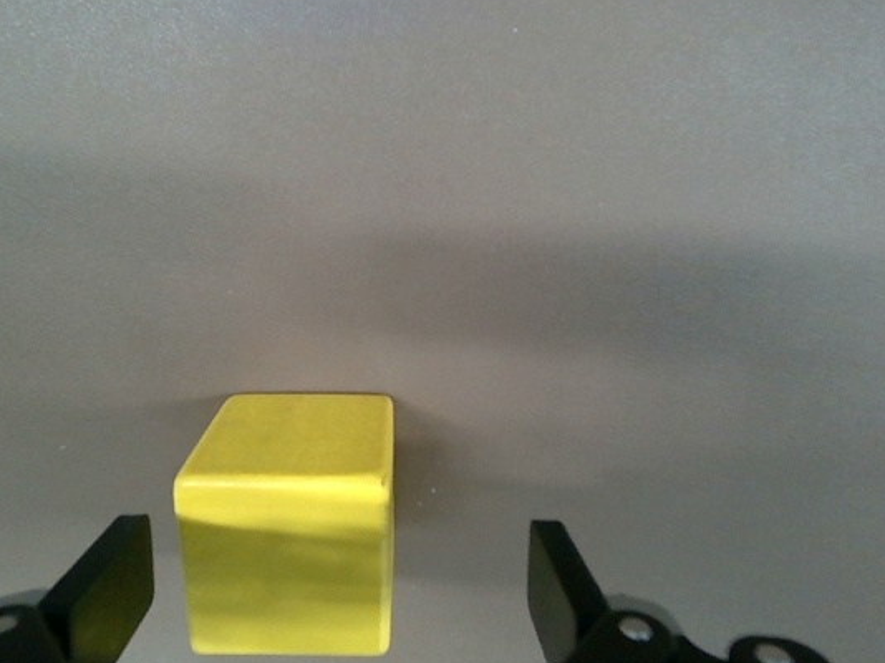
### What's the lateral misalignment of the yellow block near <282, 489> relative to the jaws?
1.3 centimetres left or so.

